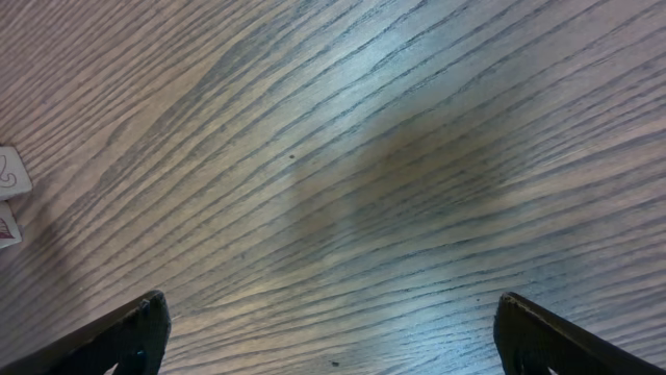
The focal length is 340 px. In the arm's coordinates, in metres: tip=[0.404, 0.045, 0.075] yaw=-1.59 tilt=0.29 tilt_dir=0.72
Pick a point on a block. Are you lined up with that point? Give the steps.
Block: pixel (17, 182)
Going straight down, the gripper lands at: (361, 221)
Error right in the image ≈ -0.217 m
Error up in the image ≈ 0.011 m
Image right, in the arm's axes = (cos(yaw), sin(yaw)) = (cos(-1.59), sin(-1.59)) = (-0.019, -1.000)
Image up, in the arm's axes = (-sin(yaw), cos(yaw)) = (1.000, -0.019)
Move = error right × image right + error up × image up = -0.217 × (-0.019, -1.000) + 0.011 × (1.000, -0.019) = (0.015, 0.217) m
Target = tip + move = (0.404, 0.045) + (0.015, 0.217) = (0.419, 0.262) m
Distance to move = √(0.015² + 0.217²) = 0.218 m
Lined up (within 0.02 m)? 0.218 ≥ 0.02, so no
